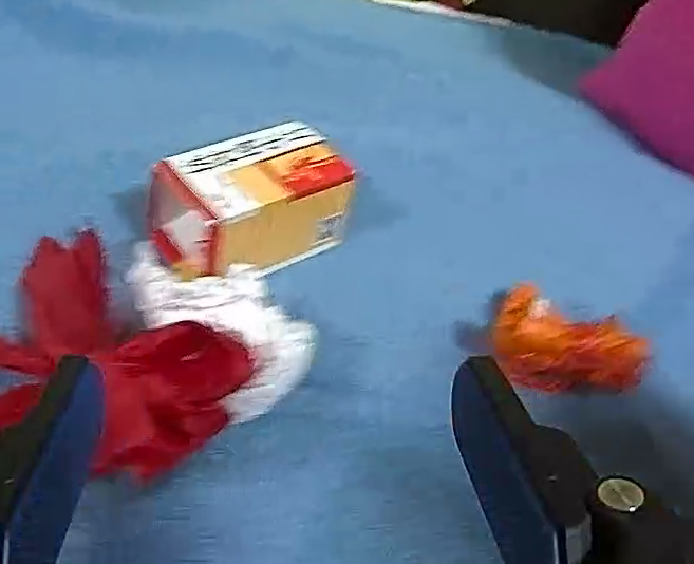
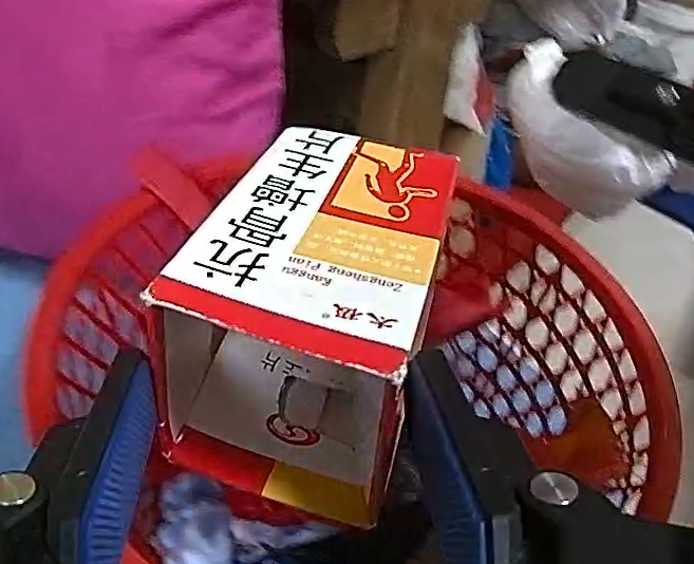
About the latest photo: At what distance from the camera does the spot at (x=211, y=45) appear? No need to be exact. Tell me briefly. The spot at (x=211, y=45) sits about 12 inches away.
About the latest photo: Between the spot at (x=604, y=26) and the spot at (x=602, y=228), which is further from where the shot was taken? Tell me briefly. I'd go with the spot at (x=602, y=228).
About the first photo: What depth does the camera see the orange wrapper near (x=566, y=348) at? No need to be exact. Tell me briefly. Roughly 11 inches.
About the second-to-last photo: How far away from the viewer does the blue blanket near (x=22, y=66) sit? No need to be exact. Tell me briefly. About 15 inches.
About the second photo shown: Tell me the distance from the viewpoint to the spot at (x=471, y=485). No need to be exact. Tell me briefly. Roughly 3 inches from the viewpoint.
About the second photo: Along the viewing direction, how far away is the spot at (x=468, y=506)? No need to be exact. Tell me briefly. Close to 3 inches.
